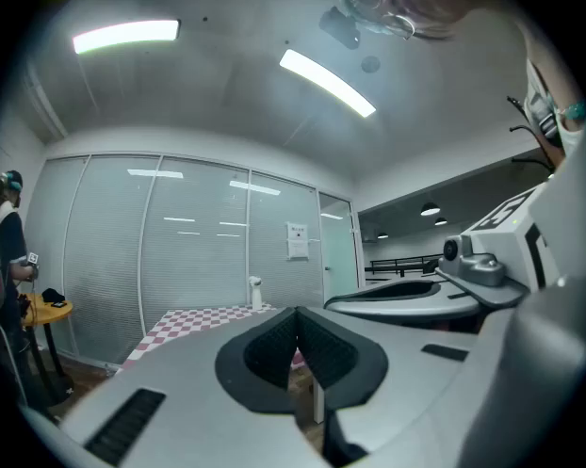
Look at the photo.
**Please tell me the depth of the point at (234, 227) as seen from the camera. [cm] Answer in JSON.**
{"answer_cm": 148.9}

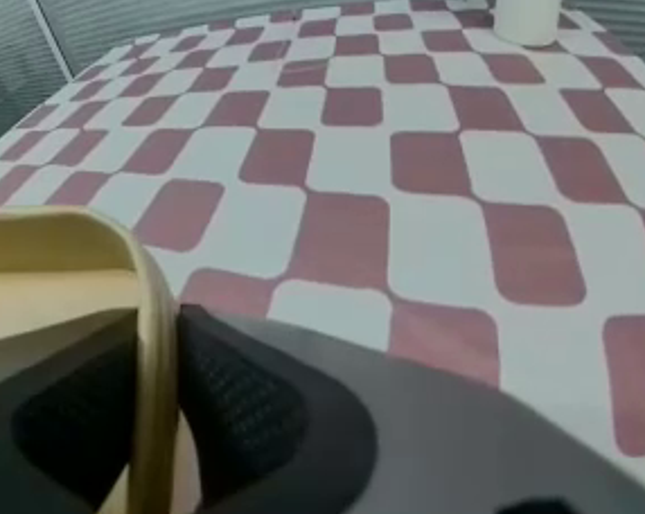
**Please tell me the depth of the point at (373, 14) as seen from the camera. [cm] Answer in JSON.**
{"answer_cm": 52.7}

